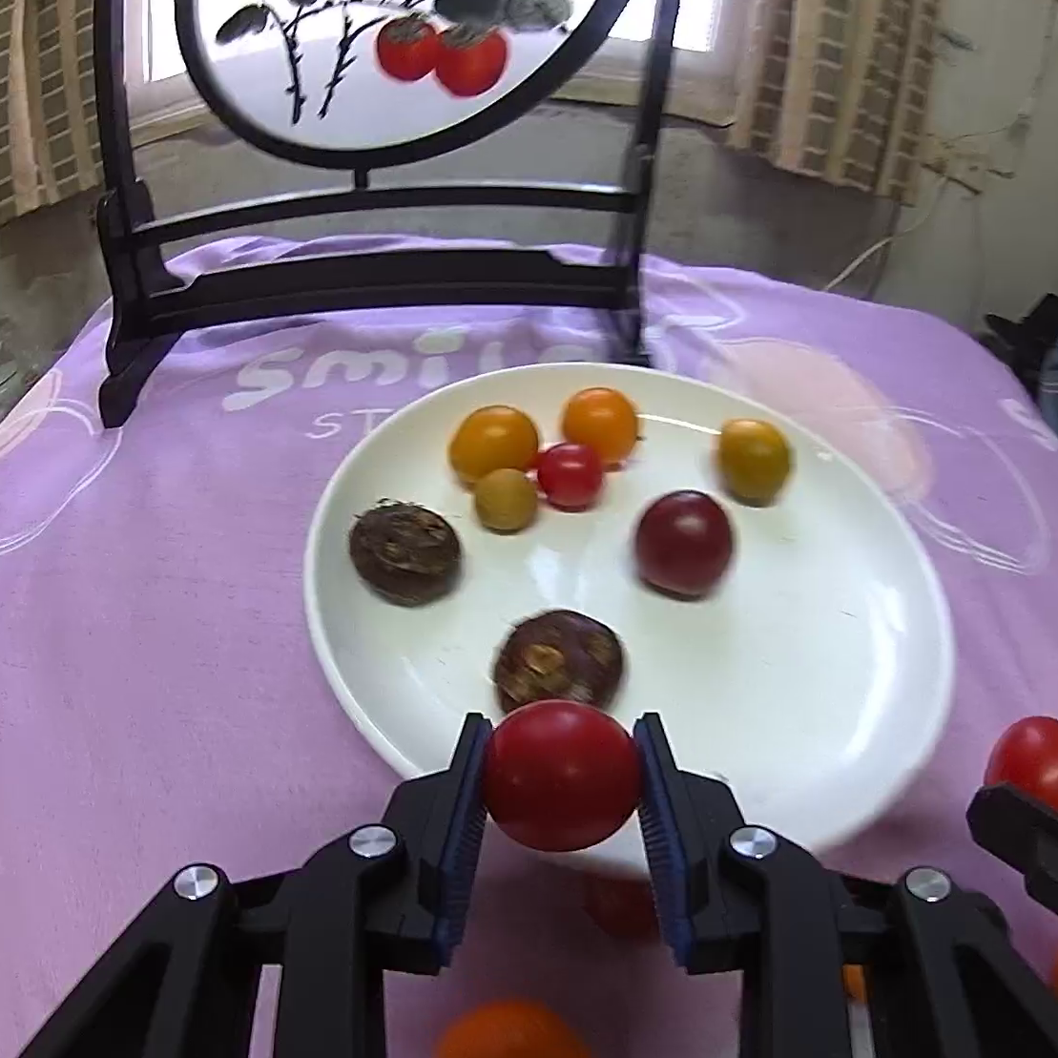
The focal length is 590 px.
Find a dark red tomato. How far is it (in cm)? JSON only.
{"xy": [684, 545], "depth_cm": 21.5}
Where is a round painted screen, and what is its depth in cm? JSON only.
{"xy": [377, 276], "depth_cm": 33.2}
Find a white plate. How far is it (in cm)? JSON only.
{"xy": [808, 684], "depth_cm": 21.4}
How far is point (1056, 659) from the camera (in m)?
0.237
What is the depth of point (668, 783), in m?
0.097
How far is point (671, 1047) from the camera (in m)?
0.134
